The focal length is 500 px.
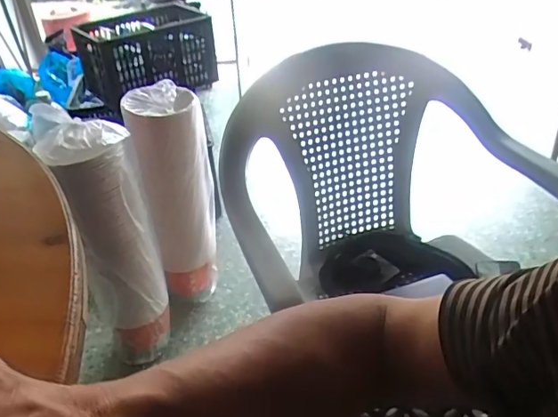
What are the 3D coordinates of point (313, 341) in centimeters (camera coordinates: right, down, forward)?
(2.2, 8.6, 32.0)

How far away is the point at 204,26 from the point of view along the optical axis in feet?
5.386

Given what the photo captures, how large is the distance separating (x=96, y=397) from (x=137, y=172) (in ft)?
2.915

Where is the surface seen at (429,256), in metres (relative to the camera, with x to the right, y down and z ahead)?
(0.288, 0.092, 0.958)

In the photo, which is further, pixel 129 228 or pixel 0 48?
pixel 0 48

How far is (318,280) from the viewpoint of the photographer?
946 millimetres

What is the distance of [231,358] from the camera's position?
287 mm

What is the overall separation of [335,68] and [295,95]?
82mm

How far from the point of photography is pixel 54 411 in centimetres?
19.7

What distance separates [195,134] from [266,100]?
1.026ft

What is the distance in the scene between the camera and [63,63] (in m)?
2.068

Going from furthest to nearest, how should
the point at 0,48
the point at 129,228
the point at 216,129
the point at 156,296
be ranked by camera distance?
the point at 0,48
the point at 216,129
the point at 156,296
the point at 129,228

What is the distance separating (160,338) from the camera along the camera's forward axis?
1318 millimetres

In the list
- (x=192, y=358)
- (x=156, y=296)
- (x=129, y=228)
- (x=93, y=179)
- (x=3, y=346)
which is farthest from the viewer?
(x=156, y=296)

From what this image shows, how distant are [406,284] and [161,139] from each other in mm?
595

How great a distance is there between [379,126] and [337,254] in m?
0.257

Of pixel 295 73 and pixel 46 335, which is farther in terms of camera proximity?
pixel 295 73

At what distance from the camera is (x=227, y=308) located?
143.6cm

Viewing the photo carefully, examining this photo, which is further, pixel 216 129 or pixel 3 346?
pixel 216 129

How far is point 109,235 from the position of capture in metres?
1.015

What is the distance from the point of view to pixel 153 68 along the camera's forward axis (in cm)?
166.7

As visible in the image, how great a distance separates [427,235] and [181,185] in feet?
3.317

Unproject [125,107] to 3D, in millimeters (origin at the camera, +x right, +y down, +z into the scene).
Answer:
(-338, -224, 1103)
